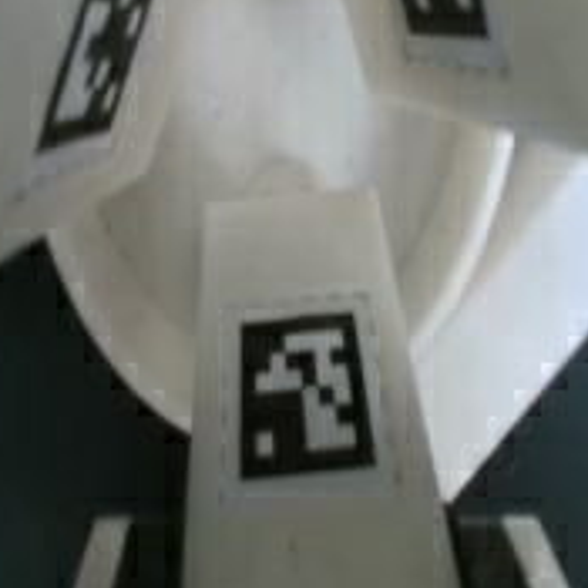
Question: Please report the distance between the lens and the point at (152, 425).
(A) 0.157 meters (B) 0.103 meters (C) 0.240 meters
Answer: A

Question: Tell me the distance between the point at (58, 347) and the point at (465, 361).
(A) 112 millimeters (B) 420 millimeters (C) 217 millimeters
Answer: A

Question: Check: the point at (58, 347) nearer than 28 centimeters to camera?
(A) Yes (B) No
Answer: A

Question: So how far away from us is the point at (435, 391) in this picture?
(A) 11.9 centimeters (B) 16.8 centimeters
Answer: A

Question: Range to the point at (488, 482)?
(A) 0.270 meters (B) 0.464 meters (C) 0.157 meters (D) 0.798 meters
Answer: C

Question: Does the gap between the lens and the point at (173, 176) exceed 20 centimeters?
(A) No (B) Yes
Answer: A

